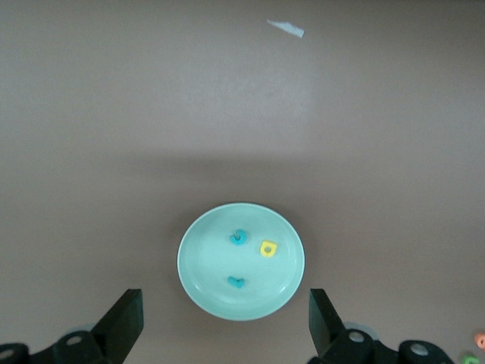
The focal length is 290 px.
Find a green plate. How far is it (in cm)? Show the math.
Pixel: (241, 258)
Edge pixels: (177, 261), (304, 261)
Span in pixels = 304 - 177 = 127 px
True span ≈ 19.6 cm
Distance = focal length · true span / span in pixels = 290 · 19.6 / 127 = 44.8 cm
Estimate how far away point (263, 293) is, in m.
0.484
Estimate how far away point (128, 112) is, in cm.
43.0
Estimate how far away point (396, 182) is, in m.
0.461
